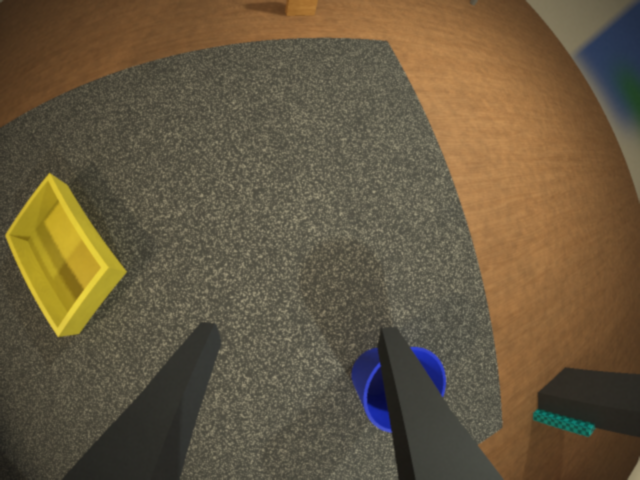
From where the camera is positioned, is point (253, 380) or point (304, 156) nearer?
point (253, 380)

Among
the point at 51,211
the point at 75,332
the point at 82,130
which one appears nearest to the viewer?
the point at 75,332

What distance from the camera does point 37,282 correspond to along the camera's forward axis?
8.56 inches

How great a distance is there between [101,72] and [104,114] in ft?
4.47

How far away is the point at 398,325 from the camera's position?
0.32 metres

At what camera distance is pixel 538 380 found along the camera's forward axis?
1136 millimetres

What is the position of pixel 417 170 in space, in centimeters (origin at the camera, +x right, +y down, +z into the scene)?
(13.6, -9.7, 37.0)

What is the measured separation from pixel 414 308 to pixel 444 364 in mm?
92

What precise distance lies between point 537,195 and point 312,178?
172.7 centimetres

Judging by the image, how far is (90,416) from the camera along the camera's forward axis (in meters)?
0.22

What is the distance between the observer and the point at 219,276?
0.29m

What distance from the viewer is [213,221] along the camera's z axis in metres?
0.30

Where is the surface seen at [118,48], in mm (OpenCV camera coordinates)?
(-1170, -1112, 1075)

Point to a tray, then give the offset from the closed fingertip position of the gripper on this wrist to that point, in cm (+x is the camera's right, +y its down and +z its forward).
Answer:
[62, 257], offset (-31.8, -1.9, 13.7)

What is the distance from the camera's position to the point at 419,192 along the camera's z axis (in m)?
0.36

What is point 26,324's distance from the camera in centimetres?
22.3

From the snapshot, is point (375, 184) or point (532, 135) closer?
point (375, 184)

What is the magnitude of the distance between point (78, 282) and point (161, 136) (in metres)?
0.21
